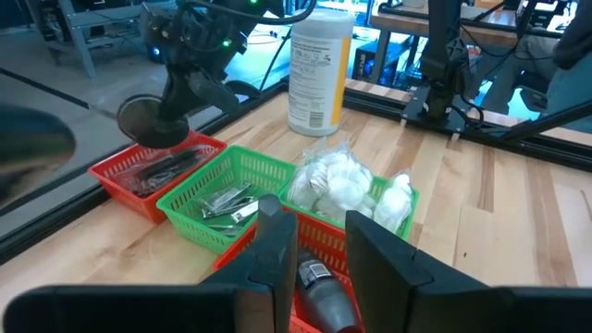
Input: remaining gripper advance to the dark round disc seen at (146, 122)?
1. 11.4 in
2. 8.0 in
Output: 1. 11.4 in
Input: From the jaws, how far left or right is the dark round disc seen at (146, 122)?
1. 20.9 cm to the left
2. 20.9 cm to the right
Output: 1. 20.9 cm to the left
